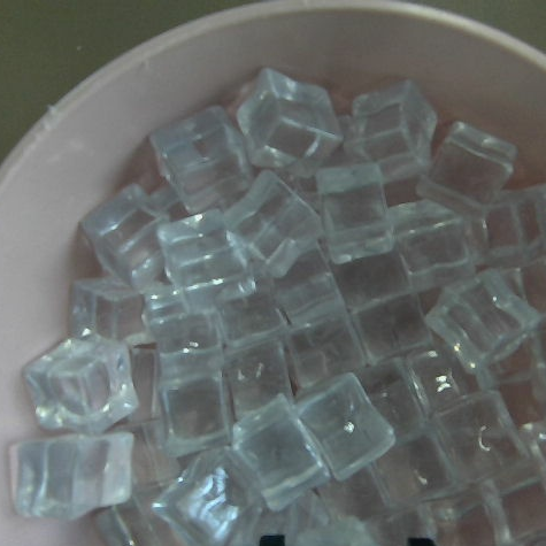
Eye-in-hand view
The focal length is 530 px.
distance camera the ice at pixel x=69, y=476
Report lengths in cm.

14.2 cm

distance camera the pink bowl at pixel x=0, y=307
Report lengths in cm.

13.9 cm

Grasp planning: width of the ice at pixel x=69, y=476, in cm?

2.1 cm

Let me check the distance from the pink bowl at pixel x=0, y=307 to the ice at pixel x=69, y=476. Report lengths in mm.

48 mm

